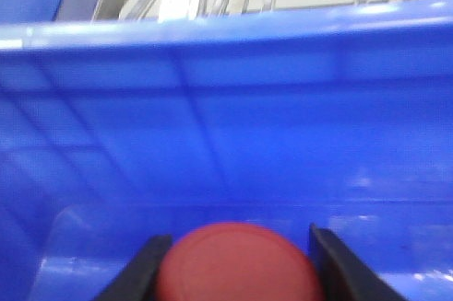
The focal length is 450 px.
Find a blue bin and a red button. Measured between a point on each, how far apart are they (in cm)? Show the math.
Blue bin: pixel (370, 122), depth: about 21.5 cm
Red button: pixel (241, 299), depth: about 9.1 cm
Gap across the image: about 7.5 cm
Depth gap = 21.5 - 9.1 = 12.4 cm
Distance = sqrt(gap across the image^2 + depth gap^2) = sqrt(7.5^2 + 12.4^2) = 14.5 cm
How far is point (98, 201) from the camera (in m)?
0.315
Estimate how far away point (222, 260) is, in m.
0.097
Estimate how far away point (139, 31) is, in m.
0.191
